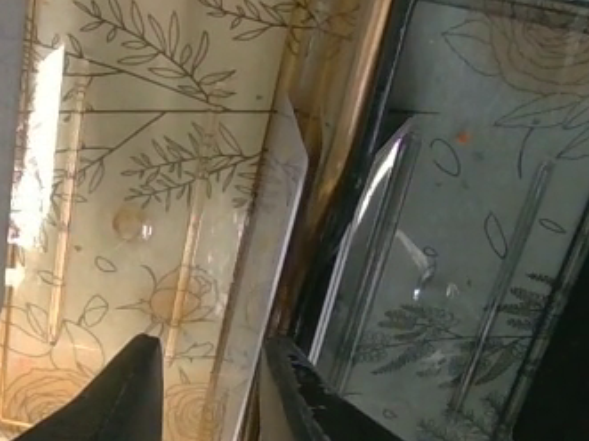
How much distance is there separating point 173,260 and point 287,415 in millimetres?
105

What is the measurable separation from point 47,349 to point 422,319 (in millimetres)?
103

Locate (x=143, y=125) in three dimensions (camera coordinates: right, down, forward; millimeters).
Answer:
(-37, -23, 185)

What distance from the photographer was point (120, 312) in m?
0.204

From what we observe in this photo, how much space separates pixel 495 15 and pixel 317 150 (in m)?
0.075

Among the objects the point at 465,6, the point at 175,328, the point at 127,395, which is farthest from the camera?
the point at 175,328

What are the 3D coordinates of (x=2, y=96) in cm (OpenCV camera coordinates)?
(-6.6, -2.8, 17.0)

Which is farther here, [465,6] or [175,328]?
[175,328]

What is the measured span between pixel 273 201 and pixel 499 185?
5.5cm

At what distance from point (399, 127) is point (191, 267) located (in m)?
0.064

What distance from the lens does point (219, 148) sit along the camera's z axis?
0.616ft

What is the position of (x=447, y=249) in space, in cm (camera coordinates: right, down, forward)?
(3.8, 0.8, 19.9)

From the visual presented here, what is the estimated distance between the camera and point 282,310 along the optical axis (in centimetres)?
14.7

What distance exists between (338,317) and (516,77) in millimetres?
74

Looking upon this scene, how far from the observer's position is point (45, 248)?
197mm

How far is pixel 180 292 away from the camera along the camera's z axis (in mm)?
202

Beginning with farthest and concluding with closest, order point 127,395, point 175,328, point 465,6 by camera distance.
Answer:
point 175,328, point 465,6, point 127,395

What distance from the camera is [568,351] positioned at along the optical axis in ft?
0.653

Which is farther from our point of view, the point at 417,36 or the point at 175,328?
the point at 175,328

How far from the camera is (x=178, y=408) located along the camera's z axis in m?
0.216

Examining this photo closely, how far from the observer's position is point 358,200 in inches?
5.10

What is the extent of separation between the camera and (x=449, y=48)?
0.181 metres

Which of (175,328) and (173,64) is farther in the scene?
(175,328)
